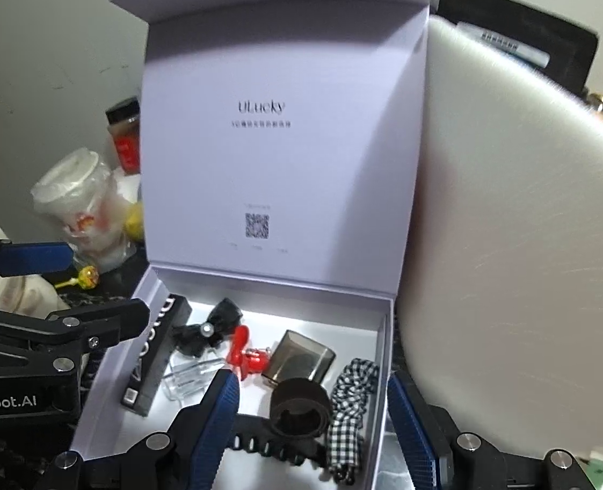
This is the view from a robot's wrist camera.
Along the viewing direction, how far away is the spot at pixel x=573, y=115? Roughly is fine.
I'd estimate 8 cm.
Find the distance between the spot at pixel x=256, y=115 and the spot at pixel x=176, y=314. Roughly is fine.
About 19 cm.
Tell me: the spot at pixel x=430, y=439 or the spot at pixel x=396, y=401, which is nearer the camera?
The spot at pixel x=430, y=439 is closest.
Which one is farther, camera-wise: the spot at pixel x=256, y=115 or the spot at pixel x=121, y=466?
the spot at pixel x=256, y=115
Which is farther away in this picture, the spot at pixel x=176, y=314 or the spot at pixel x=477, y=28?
The farther one is the spot at pixel x=176, y=314.
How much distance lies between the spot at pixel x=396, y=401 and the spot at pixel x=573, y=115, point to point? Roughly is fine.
I'd say 12 cm.
